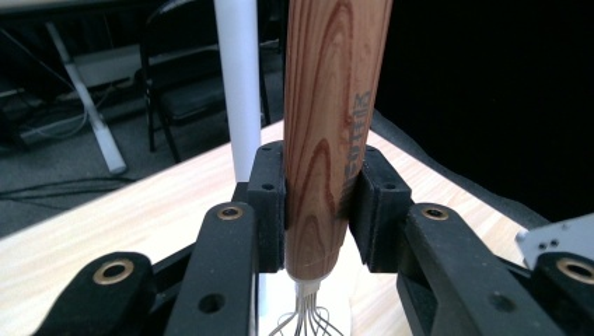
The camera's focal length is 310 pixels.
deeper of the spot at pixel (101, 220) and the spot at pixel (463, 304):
the spot at pixel (101, 220)
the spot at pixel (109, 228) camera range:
43.5 cm
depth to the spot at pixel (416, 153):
150.6 cm
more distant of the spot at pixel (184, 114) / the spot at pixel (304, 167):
the spot at pixel (184, 114)
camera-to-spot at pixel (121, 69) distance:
149.4 cm
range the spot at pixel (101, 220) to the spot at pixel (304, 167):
46.9 cm
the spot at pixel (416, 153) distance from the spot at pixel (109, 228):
138.4 cm
